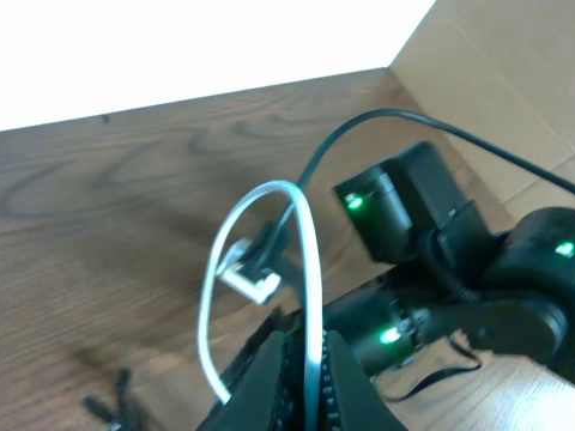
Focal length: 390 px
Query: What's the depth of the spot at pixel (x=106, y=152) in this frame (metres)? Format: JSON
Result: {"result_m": 0.519}
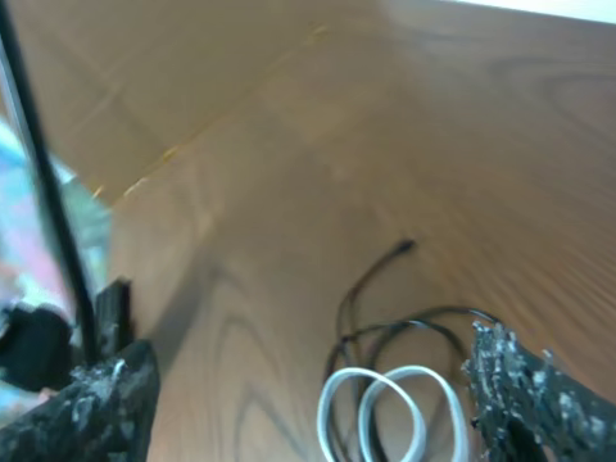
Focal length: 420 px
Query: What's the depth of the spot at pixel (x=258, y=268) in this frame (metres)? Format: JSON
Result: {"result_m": 0.550}
